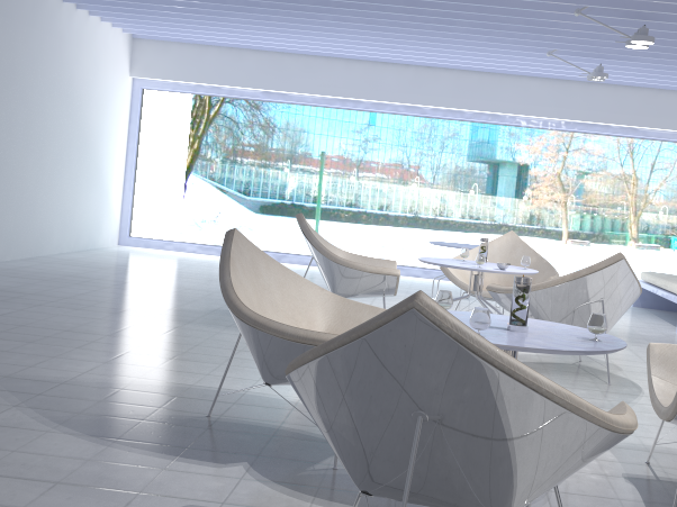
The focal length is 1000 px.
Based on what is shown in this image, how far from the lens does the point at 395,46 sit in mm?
10408

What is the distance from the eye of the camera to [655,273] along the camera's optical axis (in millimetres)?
10356

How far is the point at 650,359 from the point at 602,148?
31.4 ft

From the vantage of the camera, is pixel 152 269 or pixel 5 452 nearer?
pixel 5 452

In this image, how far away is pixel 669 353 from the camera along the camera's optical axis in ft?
12.8

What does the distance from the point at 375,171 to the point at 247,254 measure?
31.2ft

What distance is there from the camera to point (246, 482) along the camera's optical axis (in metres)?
3.18

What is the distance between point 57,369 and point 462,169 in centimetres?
923

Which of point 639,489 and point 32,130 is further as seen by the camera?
point 32,130

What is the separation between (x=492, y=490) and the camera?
2.31m

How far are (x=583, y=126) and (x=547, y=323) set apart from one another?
818 cm

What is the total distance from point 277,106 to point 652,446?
1018 cm

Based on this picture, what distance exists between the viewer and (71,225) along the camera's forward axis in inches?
415

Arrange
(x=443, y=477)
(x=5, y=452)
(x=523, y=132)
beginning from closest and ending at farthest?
(x=443, y=477)
(x=5, y=452)
(x=523, y=132)

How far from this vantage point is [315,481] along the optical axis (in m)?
3.26

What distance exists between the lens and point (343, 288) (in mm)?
6629

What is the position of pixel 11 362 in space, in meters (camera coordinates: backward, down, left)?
(-4.70, 0.50, 1.51)

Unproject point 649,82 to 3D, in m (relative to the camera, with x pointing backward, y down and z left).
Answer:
(-10.81, -1.88, -3.43)

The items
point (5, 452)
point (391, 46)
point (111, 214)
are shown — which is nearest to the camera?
point (5, 452)

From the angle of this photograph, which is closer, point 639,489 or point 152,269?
point 639,489

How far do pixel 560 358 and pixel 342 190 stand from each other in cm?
727

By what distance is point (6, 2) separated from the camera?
8.55 m

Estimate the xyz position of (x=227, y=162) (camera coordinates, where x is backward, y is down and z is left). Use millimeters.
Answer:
(-13574, -1232, 1490)
